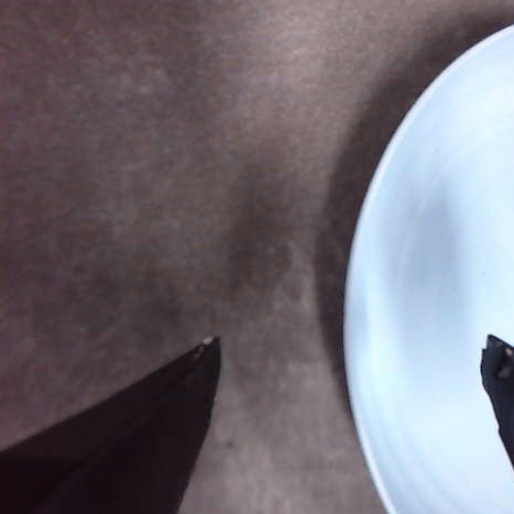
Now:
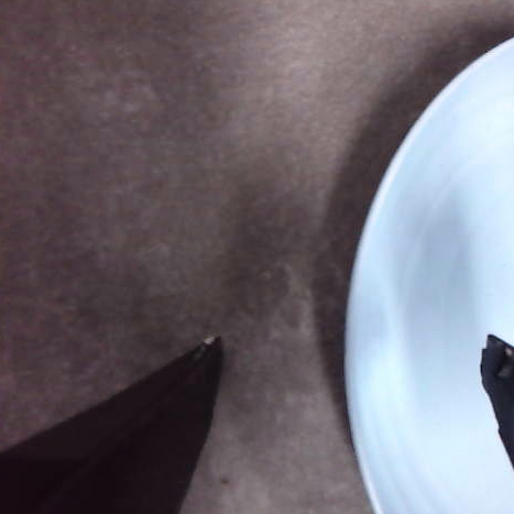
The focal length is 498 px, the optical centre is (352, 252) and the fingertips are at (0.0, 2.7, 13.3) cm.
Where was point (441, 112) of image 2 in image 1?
[437, 98]
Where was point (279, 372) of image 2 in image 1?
[281, 342]
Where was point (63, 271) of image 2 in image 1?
[79, 242]
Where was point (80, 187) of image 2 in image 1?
[97, 164]
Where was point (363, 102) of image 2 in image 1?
[363, 89]
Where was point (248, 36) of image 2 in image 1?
[255, 24]
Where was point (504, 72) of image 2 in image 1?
[497, 62]
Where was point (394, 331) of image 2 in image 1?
[389, 313]
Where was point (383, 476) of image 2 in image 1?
[382, 449]
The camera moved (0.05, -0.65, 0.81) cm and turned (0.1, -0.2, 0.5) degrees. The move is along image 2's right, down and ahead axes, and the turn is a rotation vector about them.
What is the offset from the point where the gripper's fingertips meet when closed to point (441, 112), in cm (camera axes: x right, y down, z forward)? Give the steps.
In image 1: (437, 98)
Lens distortion: small
With the camera's turn undone = (437, 98) rotated by (-0.1, 0.2, -0.5) degrees = (437, 98)
Disparity in y = 98 − 112 = -14 px
Pixels from centre = 98 − 252 = -154 px
Depth = (focal length × move down − pixels from centre × move ahead) ÷ disparity = (498 × (-0.65) − (-154) × 0.81) ÷ (-14) = (-323.7 − (-124.74)) ÷ (-14) = -198.96 ÷ (-14) = 14.2 cm
Right of the camera = (x − centre x) × depth ÷ focal length = (441 − 352) × 14.2 ÷ 498 = 2.5 cm
Down from the camera = (y − centre y) × depth ÷ focal length = (112 − 252) × 14.2 ÷ 498 = -4.0 cm
From the fingertips = (right, down, depth) − fingertips = (2.5, -4.0, 14.2) − (0.0, 2.7, 13.3) = (2.5, -6.7, 0.9) cm
Would the fingertips close on that exact spot? no
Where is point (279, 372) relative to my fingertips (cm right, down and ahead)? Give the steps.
In image 1: (281, 342)
Lens distortion: small
With the camera's turn undone = (281, 342) rotated by (-0.1, 0.2, -0.5) degrees = (284, 343)
Disparity in y = 343 − 372 = -29 px
Pixels from centre = 343 − 252 = 91 px
Depth = (focal length × move down − pixels from centre × move ahead) ÷ disparity = (498 × (-0.65) − 91 × 0.81) ÷ (-29) = (-323.7 − 73.71) ÷ (-29) = -397.41 ÷ (-29) = 13.7 cm
Right of the camera = (x − centre x) × depth ÷ focal length = (279 − 352) × 13.7 ÷ 498 = -2.0 cm
Down from the camera = (y − centre y) × depth ÷ focal length = (372 − 252) × 13.7 ÷ 498 = 3.3 cm
From the fingertips = (right, down, depth) − fingertips = (-2.0, 3.3, 13.7) − (0.0, 2.7, 13.3) = (-2.0, 0.6, 0.4) cm
Would the fingertips close on that exact spot? maybe
